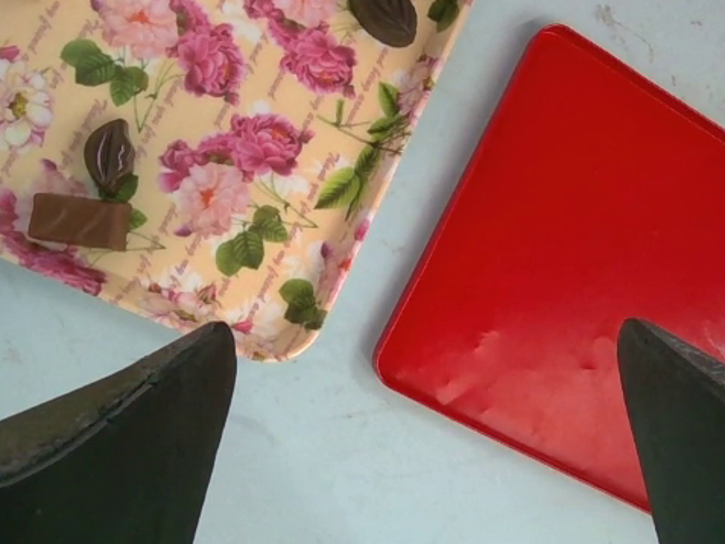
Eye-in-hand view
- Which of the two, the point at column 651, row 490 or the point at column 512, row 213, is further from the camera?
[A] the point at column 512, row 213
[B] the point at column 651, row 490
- A
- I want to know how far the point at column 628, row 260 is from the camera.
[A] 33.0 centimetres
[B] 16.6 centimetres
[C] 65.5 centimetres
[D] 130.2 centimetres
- A
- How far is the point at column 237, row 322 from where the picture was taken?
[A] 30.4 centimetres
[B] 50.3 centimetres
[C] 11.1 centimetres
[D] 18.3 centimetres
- A
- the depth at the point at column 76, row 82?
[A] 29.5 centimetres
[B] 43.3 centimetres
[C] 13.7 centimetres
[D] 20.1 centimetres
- A
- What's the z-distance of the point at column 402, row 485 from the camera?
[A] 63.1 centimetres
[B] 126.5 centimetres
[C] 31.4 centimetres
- C
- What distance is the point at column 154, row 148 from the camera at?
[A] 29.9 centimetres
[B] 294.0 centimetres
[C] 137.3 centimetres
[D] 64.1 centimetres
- A
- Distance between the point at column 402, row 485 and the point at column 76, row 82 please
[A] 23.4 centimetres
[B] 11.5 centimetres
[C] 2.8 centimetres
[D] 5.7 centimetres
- A
